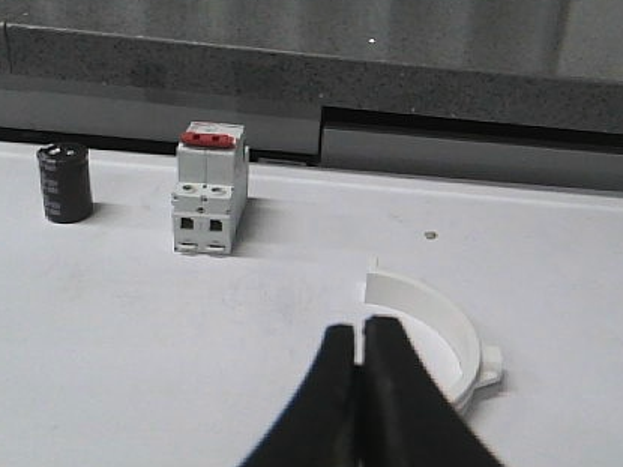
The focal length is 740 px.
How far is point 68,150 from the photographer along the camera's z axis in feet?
1.564

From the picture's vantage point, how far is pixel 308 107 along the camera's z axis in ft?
1.858

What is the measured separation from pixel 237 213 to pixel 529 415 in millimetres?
221

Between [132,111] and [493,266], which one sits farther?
[132,111]

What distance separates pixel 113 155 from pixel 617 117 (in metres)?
0.387

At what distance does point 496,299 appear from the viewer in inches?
17.74

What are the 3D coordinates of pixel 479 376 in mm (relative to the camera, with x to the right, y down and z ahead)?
(84, 71, 371)

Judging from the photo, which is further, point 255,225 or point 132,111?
point 132,111

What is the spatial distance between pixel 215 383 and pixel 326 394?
29.7 cm

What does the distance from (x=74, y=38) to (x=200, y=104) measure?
0.100 metres

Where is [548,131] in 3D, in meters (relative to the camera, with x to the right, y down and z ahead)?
(0.186, -0.080, 0.567)

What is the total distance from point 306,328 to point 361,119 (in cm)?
22.0

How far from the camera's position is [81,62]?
550mm

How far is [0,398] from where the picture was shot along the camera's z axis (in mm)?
366

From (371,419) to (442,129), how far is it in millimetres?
506

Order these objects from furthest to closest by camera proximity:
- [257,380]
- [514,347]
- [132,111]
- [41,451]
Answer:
[132,111], [514,347], [257,380], [41,451]

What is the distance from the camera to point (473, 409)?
0.370 meters

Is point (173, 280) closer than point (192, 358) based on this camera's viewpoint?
No

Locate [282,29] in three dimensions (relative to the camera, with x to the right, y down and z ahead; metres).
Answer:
(-0.023, -0.162, 0.581)

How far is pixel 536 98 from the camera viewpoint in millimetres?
528

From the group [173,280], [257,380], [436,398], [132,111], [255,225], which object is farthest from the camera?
[132,111]

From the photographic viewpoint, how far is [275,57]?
53.3 cm

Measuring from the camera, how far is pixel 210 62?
1.772ft
